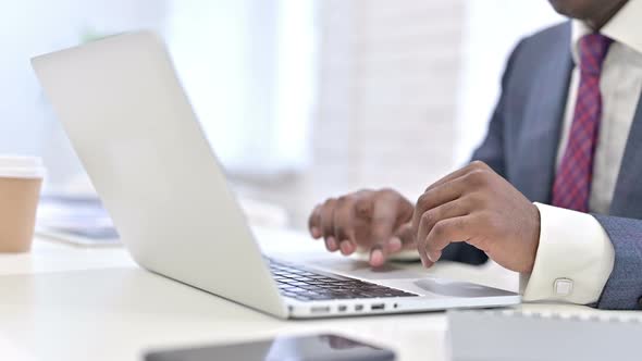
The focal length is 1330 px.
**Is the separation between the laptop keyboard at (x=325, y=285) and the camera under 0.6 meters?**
No

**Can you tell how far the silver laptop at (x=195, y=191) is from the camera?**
About 1.11 meters

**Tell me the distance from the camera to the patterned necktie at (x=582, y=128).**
About 1.69 meters

